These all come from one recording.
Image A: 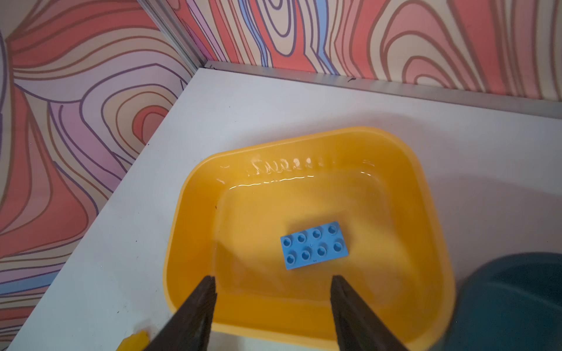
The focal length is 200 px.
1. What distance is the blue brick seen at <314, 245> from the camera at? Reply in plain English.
Maybe 200 mm.
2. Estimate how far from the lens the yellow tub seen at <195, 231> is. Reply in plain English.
About 243 mm from the camera.
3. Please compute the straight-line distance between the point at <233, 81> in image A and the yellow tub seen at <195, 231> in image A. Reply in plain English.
Close to 285 mm.
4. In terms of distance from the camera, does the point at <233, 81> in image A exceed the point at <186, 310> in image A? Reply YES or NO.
YES
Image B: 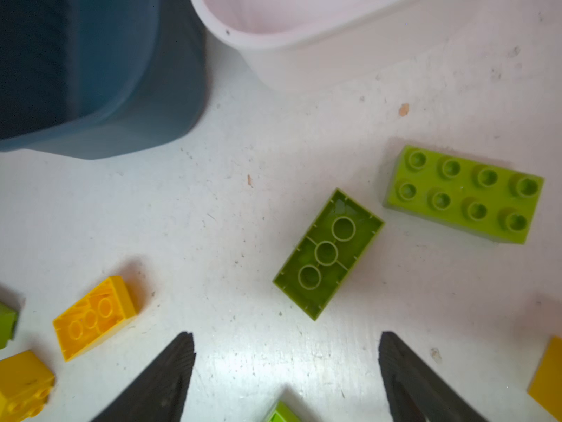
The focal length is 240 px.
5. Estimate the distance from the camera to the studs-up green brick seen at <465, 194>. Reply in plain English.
That's 119 mm.
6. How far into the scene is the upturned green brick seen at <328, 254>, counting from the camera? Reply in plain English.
Estimated at 137 mm.
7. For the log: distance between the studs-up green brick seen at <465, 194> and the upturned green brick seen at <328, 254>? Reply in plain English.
About 76 mm, straight-line.
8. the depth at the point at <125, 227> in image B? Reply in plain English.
199 mm.
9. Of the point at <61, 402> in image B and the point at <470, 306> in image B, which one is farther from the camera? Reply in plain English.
That would be the point at <61, 402> in image B.
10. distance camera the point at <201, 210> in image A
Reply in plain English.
About 255 mm from the camera.
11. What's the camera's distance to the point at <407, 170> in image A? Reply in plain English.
161 mm.
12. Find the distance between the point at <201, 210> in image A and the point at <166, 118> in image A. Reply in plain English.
The distance is about 277 mm.
